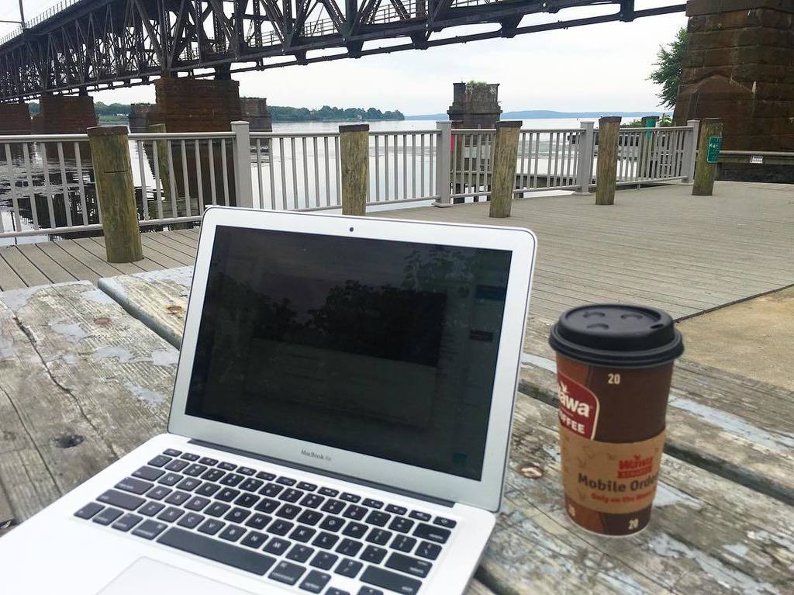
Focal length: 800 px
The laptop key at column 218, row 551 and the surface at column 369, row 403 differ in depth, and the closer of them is the laptop key at column 218, row 551.
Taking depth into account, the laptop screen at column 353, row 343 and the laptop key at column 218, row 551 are 7.7 inches apart.
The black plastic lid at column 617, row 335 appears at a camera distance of 21.5 inches.
